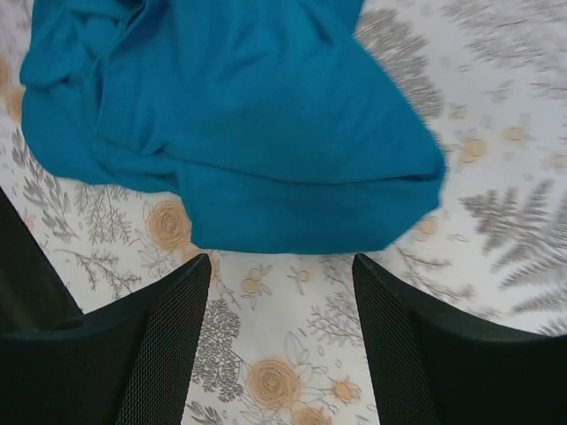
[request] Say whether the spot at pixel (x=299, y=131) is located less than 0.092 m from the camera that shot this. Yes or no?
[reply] No
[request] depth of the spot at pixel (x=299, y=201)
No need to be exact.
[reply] Roughly 0.23 m
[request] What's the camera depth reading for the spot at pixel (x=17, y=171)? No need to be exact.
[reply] Roughly 0.30 m
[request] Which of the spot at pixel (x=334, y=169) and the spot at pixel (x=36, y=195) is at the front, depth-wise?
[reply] The spot at pixel (x=334, y=169)
